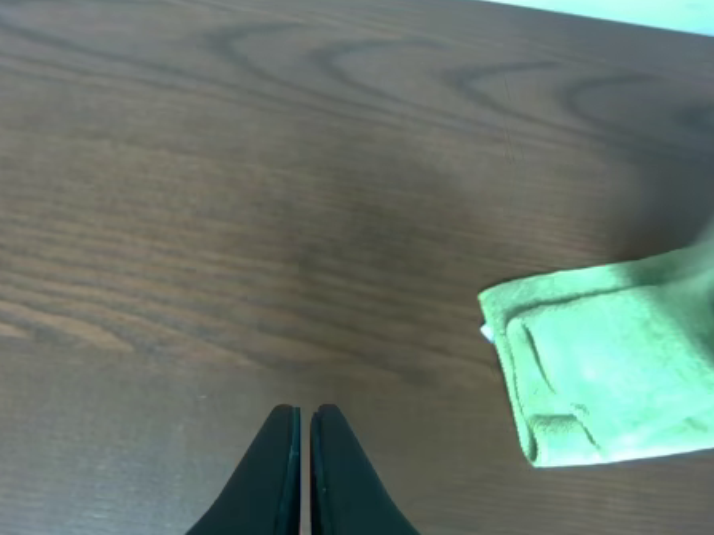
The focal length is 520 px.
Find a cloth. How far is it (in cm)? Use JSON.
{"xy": [652, 345], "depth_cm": 33.7}
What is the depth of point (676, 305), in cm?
35.2
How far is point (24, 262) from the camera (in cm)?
31.8
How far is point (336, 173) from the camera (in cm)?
36.9
